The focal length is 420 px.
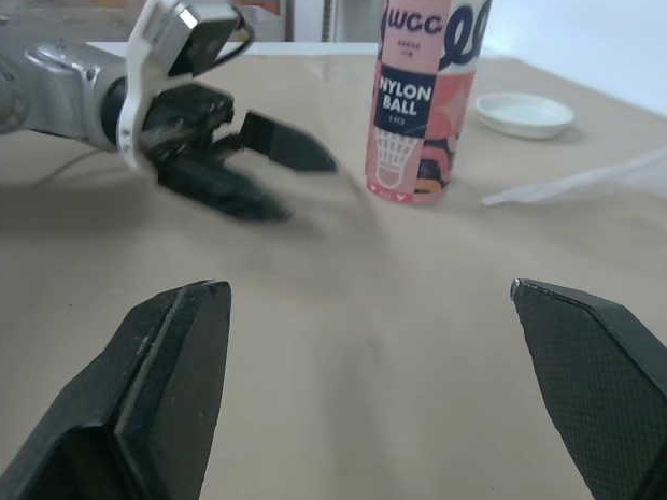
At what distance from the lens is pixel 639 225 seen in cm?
30.1

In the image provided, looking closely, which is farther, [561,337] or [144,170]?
[144,170]

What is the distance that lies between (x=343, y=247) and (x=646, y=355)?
203mm

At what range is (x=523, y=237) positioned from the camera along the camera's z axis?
28.2cm

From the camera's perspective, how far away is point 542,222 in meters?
0.299

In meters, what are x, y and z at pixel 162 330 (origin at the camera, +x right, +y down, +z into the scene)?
(-0.027, 0.013, 0.067)

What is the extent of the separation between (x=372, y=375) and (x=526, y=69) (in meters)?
0.682

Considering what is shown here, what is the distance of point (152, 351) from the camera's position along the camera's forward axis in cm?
6.3

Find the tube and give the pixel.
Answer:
(425, 102)

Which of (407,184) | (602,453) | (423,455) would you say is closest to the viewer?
(602,453)

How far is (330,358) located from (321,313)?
29 millimetres

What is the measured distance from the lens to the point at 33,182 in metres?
0.300

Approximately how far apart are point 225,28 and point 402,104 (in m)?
0.116

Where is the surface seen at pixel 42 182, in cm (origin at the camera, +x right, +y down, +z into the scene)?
(-20.9, -4.9, 30.1)

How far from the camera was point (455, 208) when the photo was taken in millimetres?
309

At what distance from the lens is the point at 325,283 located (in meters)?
0.234

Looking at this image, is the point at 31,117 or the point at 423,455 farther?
the point at 31,117

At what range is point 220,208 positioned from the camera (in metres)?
0.240
